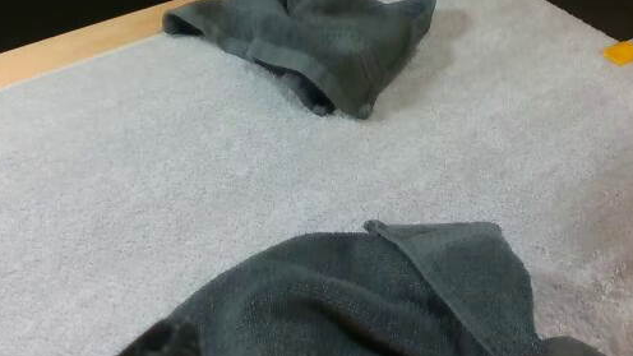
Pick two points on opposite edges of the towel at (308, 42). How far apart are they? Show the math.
Actual size ≈ 22.8 cm
Edges: (164, 24), (408, 55)
Size in the image = sqrt((408 - 164)^2 + (55 - 24)^2) = 246 px
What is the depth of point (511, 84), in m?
0.711
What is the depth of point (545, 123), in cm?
67.1
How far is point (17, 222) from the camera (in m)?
0.538
